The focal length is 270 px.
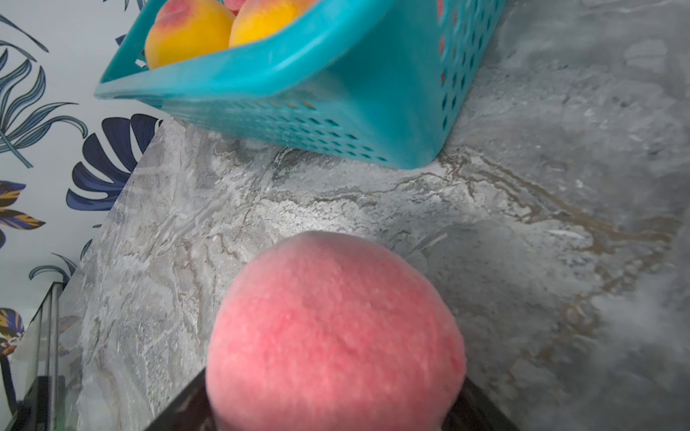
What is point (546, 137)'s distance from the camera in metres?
0.123

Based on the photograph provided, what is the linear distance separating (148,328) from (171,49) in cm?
22.2

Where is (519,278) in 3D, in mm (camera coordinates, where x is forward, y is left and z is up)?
(109, -67, -23)

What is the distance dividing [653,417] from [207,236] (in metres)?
0.272

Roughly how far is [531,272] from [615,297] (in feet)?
0.074

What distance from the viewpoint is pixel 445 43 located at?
4.01 inches

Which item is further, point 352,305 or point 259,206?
point 259,206

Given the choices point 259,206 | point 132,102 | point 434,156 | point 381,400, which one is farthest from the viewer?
point 132,102

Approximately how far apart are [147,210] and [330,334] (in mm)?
386

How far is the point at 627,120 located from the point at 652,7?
5.0 cm

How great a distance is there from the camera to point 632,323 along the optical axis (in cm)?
8.9

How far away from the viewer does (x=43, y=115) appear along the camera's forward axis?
0.404 metres

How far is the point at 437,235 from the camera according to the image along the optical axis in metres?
0.132

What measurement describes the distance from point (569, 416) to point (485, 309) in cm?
3.6

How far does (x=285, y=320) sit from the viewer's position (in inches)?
2.69

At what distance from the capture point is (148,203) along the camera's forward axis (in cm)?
36.1

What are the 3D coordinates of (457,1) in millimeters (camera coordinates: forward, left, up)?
(100, -39, 70)

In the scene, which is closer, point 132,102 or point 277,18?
point 277,18

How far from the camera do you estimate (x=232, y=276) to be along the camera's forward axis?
0.205m

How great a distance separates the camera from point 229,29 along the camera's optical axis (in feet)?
0.662

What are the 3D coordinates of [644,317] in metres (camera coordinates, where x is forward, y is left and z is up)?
(0.089, -0.092, -0.029)

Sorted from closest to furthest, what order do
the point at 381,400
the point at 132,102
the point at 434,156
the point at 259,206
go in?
the point at 381,400 → the point at 434,156 → the point at 259,206 → the point at 132,102

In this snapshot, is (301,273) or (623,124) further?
(623,124)
